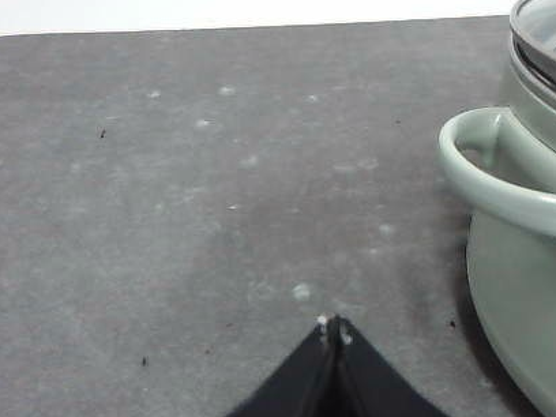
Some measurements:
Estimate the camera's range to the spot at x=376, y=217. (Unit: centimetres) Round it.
38 centimetres
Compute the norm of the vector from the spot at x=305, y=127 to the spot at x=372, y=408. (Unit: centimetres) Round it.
42 centimetres
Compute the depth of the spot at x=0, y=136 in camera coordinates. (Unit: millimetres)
509 millimetres
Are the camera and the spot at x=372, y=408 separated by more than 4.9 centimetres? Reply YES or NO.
YES
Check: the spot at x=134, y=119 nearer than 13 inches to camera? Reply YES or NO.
NO
